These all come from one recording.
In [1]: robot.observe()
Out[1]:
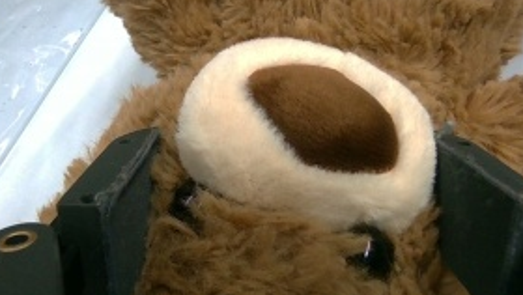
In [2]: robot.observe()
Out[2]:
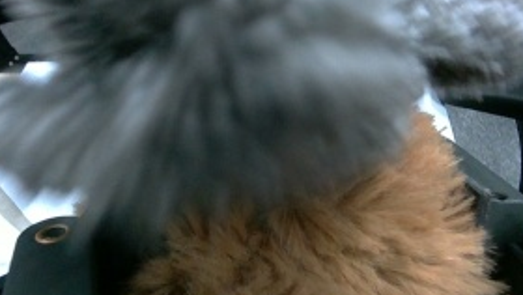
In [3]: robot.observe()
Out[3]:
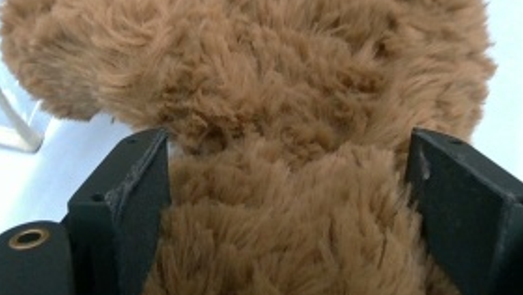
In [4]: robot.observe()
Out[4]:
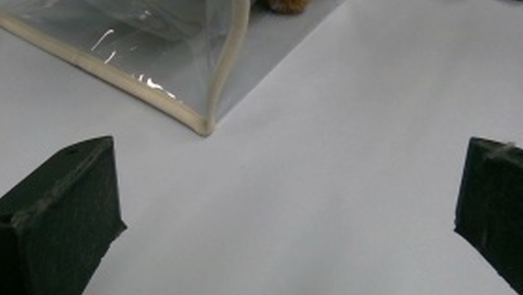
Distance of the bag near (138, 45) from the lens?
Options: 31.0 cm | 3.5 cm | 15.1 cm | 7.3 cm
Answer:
31.0 cm
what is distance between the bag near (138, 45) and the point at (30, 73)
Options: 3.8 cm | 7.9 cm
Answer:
7.9 cm
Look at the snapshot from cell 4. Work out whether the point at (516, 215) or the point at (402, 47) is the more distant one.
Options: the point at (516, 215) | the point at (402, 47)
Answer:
the point at (402, 47)
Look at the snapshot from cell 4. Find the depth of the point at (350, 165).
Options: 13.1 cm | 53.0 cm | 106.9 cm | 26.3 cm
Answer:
26.3 cm
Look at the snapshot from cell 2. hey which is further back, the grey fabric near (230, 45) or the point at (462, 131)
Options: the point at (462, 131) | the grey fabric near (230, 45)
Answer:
the point at (462, 131)
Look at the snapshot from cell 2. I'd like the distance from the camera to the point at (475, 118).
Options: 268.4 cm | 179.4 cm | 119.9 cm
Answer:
119.9 cm
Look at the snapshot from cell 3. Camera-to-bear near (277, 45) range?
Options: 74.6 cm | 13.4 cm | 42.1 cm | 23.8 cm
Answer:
13.4 cm
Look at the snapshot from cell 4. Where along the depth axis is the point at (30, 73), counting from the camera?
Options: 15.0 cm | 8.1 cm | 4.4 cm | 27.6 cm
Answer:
27.6 cm
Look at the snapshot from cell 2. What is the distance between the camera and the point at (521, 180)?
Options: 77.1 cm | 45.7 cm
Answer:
45.7 cm
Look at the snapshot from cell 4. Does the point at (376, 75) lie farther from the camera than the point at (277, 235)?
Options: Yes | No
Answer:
Yes
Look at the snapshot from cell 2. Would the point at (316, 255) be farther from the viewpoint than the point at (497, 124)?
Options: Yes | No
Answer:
No
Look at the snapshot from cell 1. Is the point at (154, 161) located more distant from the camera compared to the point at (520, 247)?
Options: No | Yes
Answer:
Yes
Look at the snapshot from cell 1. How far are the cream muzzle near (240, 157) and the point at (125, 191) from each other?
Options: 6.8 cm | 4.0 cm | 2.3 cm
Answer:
2.3 cm
